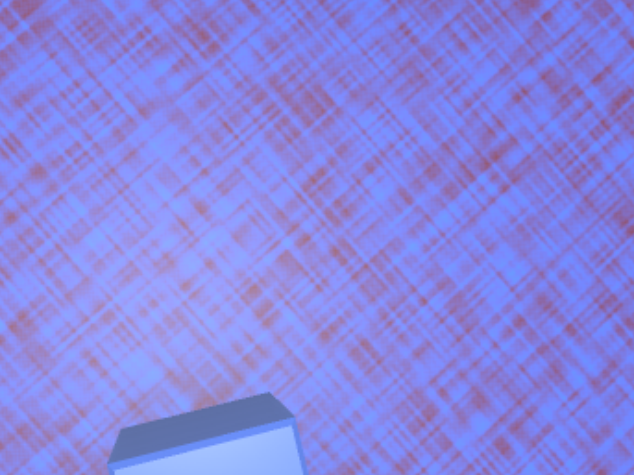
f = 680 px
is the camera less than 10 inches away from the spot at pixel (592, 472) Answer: yep
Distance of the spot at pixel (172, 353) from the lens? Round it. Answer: about 7 inches
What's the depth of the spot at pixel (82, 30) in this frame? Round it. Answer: about 7 inches
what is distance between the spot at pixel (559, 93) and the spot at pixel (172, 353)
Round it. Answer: about 5 inches
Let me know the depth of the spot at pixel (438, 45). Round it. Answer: about 8 inches
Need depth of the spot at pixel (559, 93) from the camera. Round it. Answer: about 8 inches
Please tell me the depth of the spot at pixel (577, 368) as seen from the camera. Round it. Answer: about 8 inches
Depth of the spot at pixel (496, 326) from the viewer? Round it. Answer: about 7 inches
